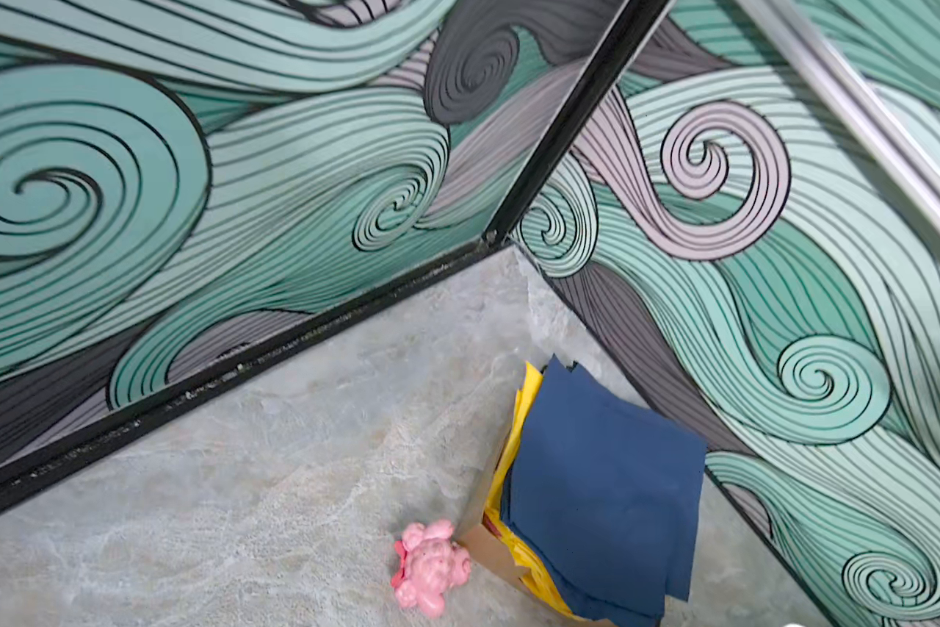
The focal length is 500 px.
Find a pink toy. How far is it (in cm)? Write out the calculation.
Pixel: (434, 568)
Endpoints: (399, 565), (470, 571)
Span in the image = sqrt((470 - 399)**2 + (571 - 565)**2) = 71 px
Real span ~ 6.3 cm
Depth = focal length * real span / span in the image = 500 * 6.3 / 71 = 44.4 cm
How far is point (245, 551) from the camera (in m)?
0.380
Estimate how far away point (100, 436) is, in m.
0.414
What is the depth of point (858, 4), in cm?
46.3
